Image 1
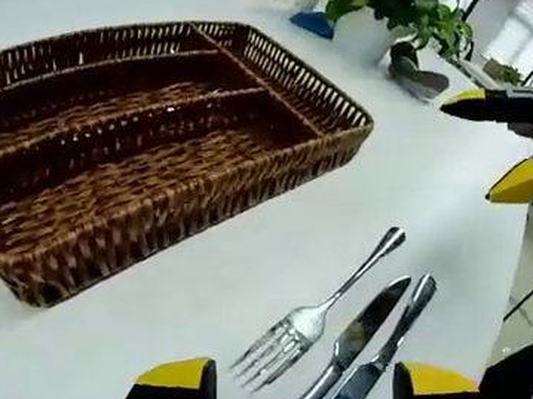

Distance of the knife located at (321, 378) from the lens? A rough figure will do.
0.17m.

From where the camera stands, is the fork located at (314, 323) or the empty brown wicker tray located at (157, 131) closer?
The fork.

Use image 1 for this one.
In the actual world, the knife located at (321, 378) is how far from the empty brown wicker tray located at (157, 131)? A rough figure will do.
0.21m.

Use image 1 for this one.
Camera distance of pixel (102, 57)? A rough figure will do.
0.29m.

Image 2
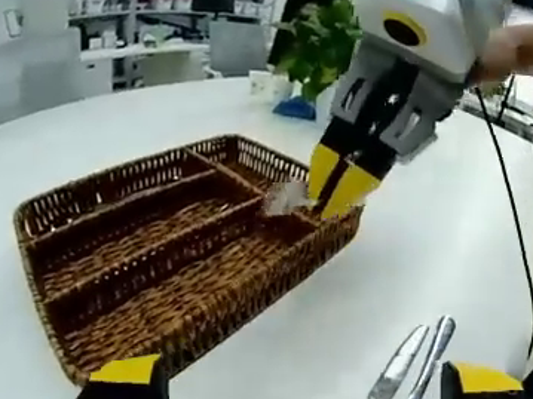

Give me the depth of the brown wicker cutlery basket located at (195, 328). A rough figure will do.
0.20m.

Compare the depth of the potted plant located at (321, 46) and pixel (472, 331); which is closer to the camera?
Pixel (472, 331).

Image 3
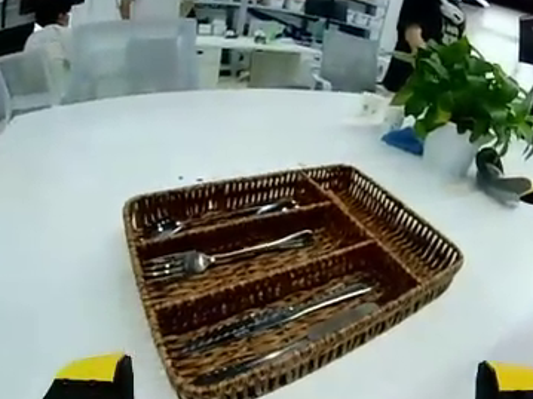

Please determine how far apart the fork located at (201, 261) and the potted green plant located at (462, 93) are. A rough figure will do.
0.59m.

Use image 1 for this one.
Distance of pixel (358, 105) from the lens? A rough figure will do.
0.33m.

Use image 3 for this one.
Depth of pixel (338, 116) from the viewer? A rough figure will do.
0.92m.

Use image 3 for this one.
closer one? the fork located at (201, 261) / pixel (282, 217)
The fork located at (201, 261).

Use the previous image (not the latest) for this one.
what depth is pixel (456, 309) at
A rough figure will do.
0.28m.

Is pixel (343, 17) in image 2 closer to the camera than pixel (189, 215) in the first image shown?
No.

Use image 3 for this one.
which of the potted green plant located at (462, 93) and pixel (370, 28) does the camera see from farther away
Pixel (370, 28).

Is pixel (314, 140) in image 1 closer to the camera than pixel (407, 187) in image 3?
Yes.

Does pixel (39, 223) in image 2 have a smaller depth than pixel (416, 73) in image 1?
Yes.

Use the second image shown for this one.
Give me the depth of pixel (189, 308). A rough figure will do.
0.25m.

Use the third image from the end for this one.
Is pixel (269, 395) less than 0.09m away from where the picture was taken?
No.

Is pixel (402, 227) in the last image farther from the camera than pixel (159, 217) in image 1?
Yes.

